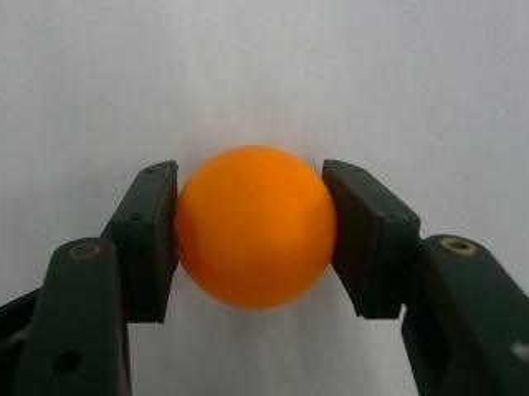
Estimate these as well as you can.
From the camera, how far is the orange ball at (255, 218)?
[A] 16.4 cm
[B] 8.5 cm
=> [B]
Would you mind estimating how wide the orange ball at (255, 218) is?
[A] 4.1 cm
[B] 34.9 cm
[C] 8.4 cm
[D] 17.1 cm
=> [A]
